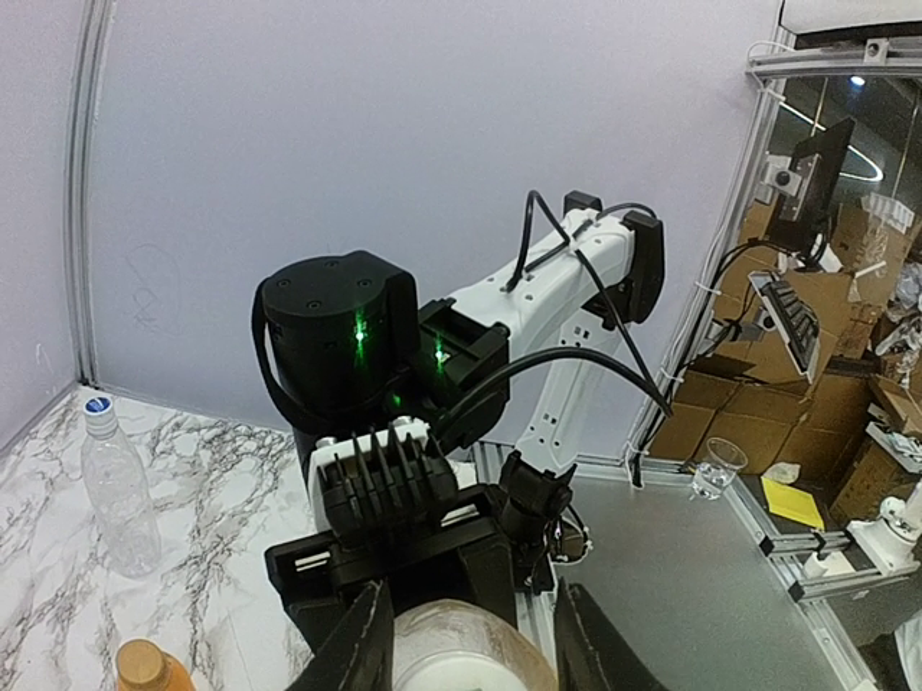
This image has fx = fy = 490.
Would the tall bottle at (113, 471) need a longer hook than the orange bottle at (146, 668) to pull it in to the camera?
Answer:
yes
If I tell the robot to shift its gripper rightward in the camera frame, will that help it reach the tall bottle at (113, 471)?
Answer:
no
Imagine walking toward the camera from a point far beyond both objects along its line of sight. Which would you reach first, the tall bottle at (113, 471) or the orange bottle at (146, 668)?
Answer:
the tall bottle
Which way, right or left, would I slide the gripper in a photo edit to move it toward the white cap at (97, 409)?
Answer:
left
